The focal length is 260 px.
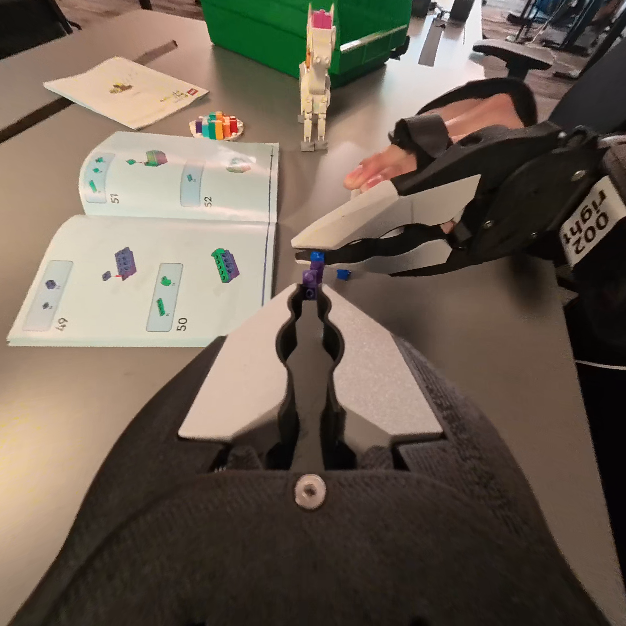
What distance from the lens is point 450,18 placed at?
3.531 feet

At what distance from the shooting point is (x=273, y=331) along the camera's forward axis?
98 millimetres

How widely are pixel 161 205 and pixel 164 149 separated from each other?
0.237ft

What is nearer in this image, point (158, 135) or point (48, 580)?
point (48, 580)

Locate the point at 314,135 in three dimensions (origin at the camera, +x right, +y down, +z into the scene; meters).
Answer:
(0.002, -0.227, 0.336)

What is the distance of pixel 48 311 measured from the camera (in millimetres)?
184

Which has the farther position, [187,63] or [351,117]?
[187,63]

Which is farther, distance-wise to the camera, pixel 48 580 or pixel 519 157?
pixel 519 157

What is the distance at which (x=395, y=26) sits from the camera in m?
0.45

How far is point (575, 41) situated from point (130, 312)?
5.54 metres

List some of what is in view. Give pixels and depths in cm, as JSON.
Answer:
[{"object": "smooth grey tabletop", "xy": [440, 338], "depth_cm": 19.9}, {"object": "black swivel chair", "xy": [511, 57], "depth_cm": 80.4}]

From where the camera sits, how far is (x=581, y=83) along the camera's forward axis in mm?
764

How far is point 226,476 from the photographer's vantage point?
52 millimetres

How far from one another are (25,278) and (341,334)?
10.07 inches

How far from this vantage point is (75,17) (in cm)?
268.1

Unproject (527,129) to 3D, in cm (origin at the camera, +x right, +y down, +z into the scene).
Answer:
(9.8, -8.4, 12.1)

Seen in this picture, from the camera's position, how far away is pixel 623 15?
7.688 ft

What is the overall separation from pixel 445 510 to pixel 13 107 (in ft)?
1.83
